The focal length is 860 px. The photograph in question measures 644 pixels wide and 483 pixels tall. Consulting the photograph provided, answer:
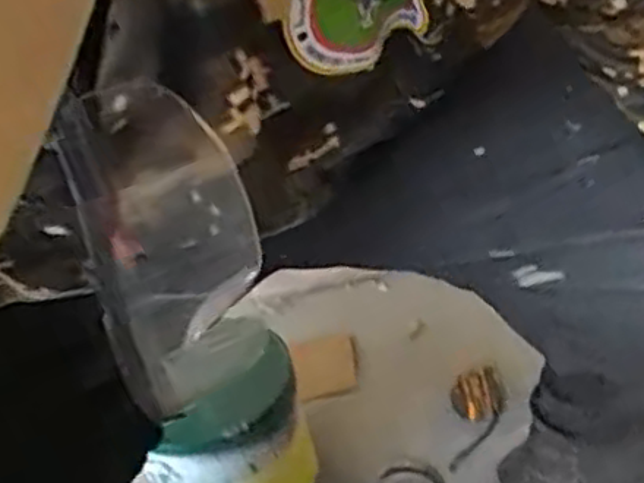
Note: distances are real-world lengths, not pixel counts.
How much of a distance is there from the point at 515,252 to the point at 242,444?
1.402 feet

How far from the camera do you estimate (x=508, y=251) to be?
0.49 metres

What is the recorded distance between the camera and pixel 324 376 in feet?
3.68

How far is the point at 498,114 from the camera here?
487 mm

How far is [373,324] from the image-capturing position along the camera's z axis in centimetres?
118.7

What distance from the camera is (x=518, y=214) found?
48.5cm

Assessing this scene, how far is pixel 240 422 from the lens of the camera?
82.5 cm

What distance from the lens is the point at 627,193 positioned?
0.47 meters

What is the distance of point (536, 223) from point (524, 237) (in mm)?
11

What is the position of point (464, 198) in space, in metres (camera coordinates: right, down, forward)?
(0.081, -0.025, 0.489)

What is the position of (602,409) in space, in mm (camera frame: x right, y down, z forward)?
(183, 110, 538)

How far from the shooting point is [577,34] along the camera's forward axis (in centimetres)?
37.4

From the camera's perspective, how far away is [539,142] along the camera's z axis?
48.5 centimetres

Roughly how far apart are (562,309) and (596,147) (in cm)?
9.9

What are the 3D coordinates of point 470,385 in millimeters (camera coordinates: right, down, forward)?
(177, 173, 1016)
